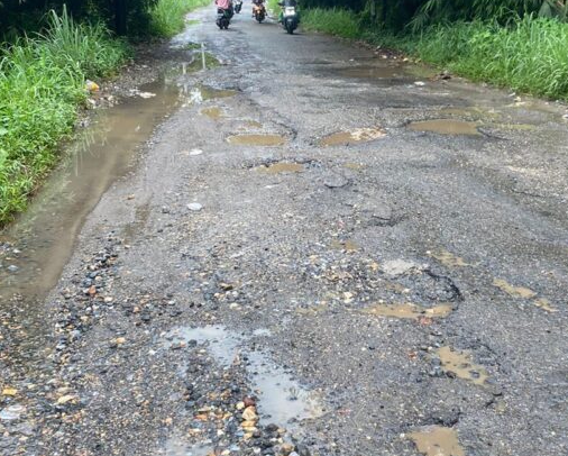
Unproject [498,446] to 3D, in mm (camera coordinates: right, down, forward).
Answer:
(703, 714, 2320)

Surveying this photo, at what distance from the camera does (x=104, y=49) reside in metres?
11.1

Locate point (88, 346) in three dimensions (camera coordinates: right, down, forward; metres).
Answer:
(-0.83, 0.50, 3.09)

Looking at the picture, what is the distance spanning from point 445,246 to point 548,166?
2.06 meters

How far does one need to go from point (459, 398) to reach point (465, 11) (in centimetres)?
1106

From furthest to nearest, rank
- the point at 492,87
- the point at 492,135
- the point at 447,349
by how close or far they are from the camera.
the point at 492,87 > the point at 492,135 > the point at 447,349

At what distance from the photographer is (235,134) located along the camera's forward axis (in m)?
6.90

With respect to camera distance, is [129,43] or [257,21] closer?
[129,43]

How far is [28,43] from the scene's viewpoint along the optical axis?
9.40 m

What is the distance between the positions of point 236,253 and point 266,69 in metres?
8.13

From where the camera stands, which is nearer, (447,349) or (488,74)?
(447,349)

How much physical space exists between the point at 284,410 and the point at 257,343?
0.51 m

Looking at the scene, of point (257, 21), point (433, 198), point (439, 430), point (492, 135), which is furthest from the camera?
point (257, 21)

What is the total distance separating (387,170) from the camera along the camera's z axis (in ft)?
17.9

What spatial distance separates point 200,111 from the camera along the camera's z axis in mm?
8158

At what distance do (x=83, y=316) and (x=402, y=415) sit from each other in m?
1.61

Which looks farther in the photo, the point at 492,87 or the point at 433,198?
the point at 492,87

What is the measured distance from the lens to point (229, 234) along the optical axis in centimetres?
427

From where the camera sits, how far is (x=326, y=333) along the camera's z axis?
121 inches

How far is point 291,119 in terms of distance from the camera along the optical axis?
741 cm

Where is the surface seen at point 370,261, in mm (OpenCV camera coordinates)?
(459, 175, 3779)

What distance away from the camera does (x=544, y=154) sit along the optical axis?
5940 millimetres

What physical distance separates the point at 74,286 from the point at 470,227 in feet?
7.40
